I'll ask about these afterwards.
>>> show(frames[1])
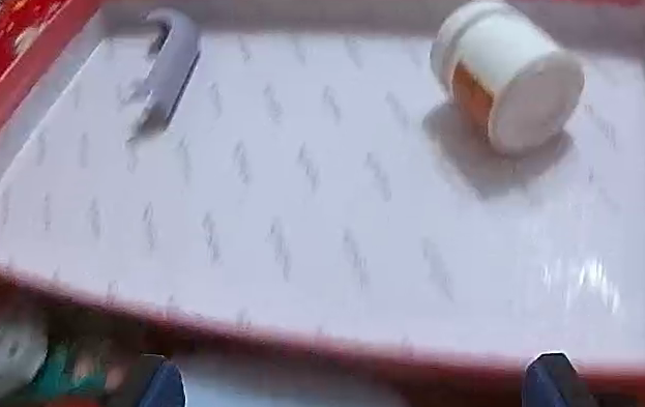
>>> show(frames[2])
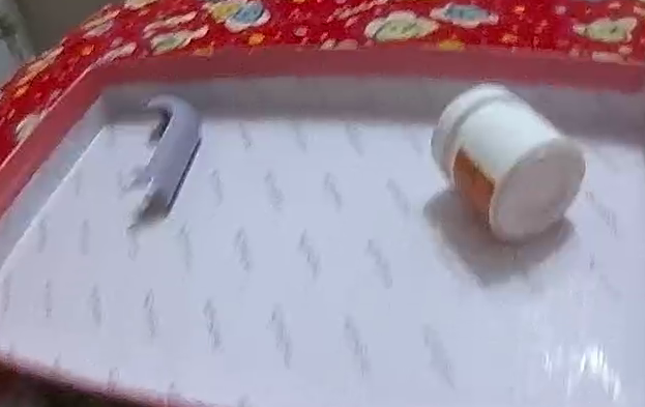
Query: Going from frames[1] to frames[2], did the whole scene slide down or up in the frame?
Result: down
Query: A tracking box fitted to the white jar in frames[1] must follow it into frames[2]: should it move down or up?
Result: down
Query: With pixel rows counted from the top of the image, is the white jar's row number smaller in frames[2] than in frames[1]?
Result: no
